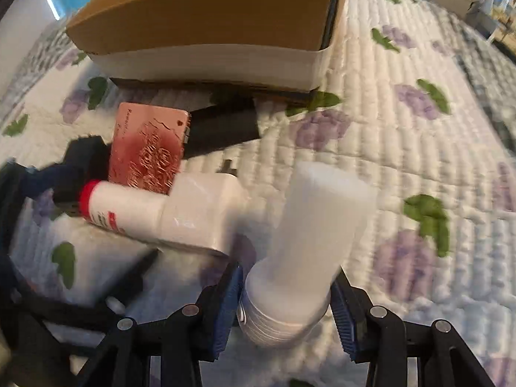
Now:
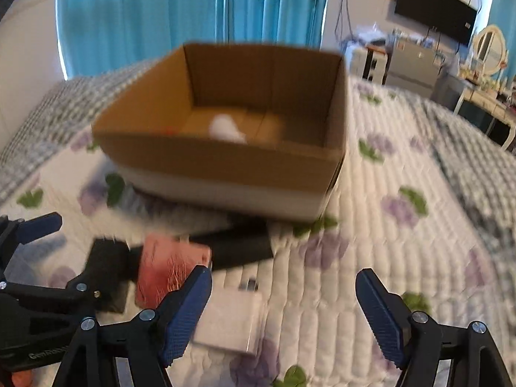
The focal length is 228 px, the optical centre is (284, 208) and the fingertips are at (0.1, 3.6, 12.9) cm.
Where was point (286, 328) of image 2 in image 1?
[268, 222]
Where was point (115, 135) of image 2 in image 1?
[90, 19]
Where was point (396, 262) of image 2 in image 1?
[410, 153]
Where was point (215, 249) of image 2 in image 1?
[193, 129]
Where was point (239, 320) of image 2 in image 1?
[207, 208]
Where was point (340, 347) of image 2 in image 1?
[333, 252]
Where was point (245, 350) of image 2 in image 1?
[211, 247]
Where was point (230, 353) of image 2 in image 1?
[198, 251]
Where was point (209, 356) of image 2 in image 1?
[178, 256]
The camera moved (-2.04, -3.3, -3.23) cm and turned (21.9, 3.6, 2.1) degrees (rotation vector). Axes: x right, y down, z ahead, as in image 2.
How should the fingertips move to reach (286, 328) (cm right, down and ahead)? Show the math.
Same point in image 1: (268, 222)
Lens distortion: large, but it has little effect on this depth
Without the rotation = (268, 222) rotated by (-21.9, -3.6, -2.1) degrees = (253, 318)
Disparity in x = 253 - 286 = -33 px
Pixels from centre = 253 - 284 = -31 px
Depth = (focal length * move right - pixels from centre * move ahead) / disparity = (228 * (-2.04) - (-31) * (-3.23)) / (-33) = (-465.12 - 100.13) / (-33) = -565.25 / (-33) = 17.1 cm
Right of the camera ≈ 0.1 cm
Down from the camera ≈ 9.9 cm
From the fingertips = (right, down, depth) - fingertips = (0.1, 9.9, 17.1) - (0.1, 3.6, 12.9) = (0.0, 6.3, 4.2) cm
Between the fingers? no
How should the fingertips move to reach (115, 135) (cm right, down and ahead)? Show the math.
Same point in image 1: (90, 19)
Lens distortion: too large to triangulate
Depth by eye ≈ 13.9 cm
Right of the camera ≈ -13.6 cm
Down from the camera ≈ -5.9 cm
From the fingertips = (right, down, depth) - fingertips = (-13.6, -5.9, 13.9) - (0.1, 3.6, 12.9) = (-13.7, -9.5, 1.0) cm
Between the fingers? no
